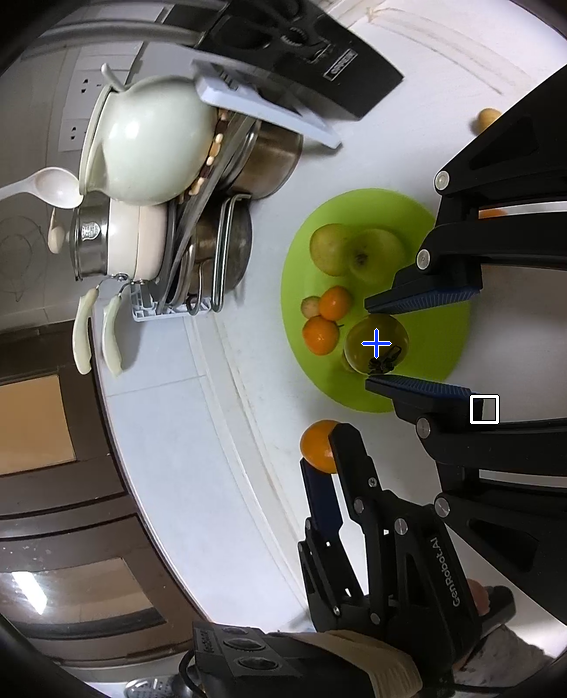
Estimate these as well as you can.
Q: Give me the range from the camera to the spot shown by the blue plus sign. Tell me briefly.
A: About 0.107 meters from the camera.
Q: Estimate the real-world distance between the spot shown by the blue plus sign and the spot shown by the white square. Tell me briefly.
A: 0.157 meters
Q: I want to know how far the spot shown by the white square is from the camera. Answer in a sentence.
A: Its depth is about 0.185 meters.
